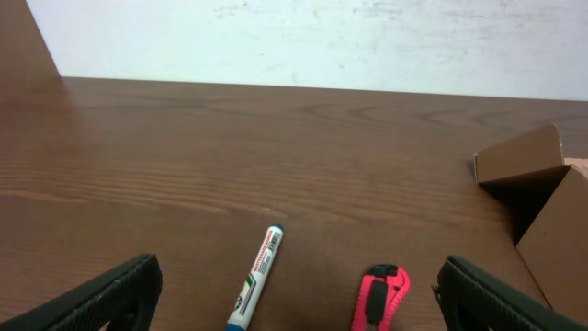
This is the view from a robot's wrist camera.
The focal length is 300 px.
Question: i need the depth for the red utility knife
Tell me briefly.
Answer: Estimated at 9.7 inches.

Question: sideways move needed to align with the white marker? Answer in a sentence.
Answer: It comes to 1.6 inches to the left.

Question: I need the approach-axis distance from the fingertips to the white marker. Tell me briefly.
Answer: Something like 2.9 inches.

Question: can u tell if the red utility knife is left or right of gripper
Tell me briefly.
Answer: Hmm, right.

Question: Teleop question: on the wrist feed, do I drive up or down to aim at the white marker? Answer in a sentence.
Answer: It has to go down to point at the white marker.

